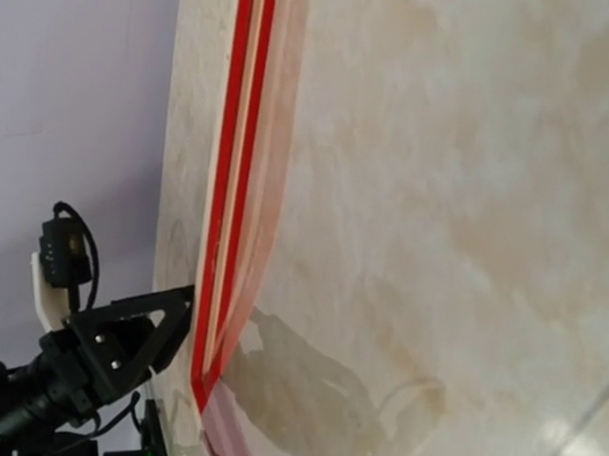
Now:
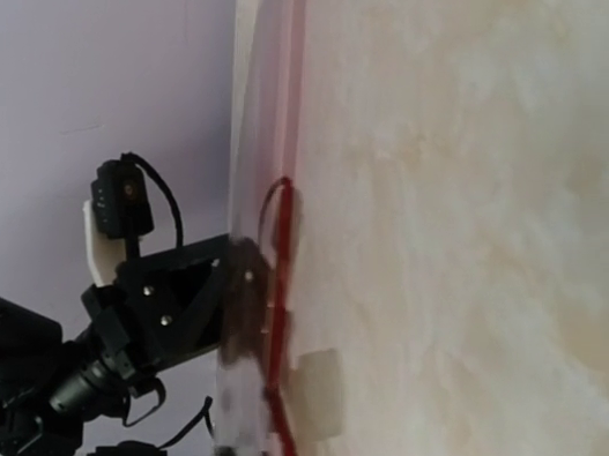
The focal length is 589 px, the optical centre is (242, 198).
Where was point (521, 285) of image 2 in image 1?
[426, 215]
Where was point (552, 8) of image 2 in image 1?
[447, 35]
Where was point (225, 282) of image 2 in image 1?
moved
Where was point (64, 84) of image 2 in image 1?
[10, 90]
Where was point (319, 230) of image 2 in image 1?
[262, 211]
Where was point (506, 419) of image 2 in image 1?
[418, 310]
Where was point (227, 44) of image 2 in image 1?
[164, 61]
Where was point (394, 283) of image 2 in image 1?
[331, 237]
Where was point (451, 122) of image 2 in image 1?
[377, 113]
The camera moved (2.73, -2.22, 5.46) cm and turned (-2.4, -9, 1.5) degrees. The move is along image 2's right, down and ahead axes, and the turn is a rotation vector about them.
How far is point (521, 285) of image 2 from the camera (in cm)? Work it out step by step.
Same point in image 1: (426, 215)
Lens distortion: too large to triangulate
Depth by eye ≈ 11.6 cm
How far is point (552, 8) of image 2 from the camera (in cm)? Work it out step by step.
Same point in image 1: (447, 35)
Lens distortion: too large to triangulate
Depth by eye ≈ 10.2 cm
